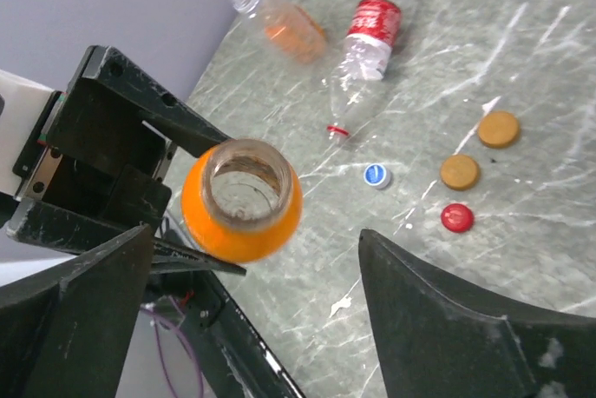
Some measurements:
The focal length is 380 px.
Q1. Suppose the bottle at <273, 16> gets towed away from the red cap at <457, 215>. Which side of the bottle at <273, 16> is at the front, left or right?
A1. Left

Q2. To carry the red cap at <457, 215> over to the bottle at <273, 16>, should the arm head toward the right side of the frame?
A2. No

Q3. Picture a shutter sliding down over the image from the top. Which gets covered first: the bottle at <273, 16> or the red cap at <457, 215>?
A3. The bottle

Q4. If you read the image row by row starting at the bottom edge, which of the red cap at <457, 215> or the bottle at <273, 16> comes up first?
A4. The red cap

